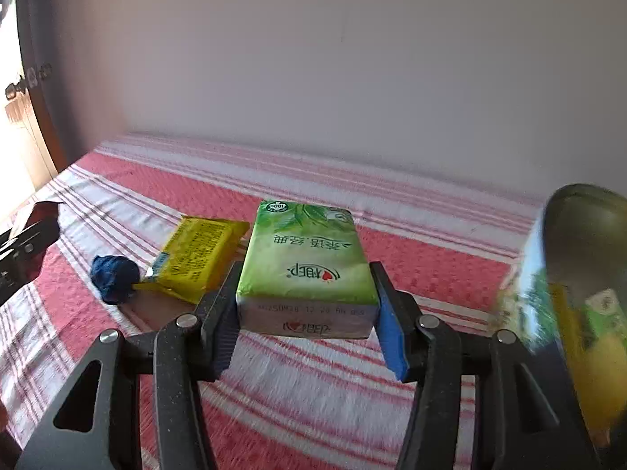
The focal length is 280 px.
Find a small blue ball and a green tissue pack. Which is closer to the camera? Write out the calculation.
Small blue ball: at (114, 277), depth: about 15.5 cm
Green tissue pack: at (307, 265), depth: about 10.3 cm
Comparison: 10.3 < 15.5
Answer: green tissue pack
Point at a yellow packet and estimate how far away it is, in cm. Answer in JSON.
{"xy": [200, 256], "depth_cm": 18.0}
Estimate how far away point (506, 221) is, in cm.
20.6
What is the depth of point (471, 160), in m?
0.24
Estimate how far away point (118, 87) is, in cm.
42.3
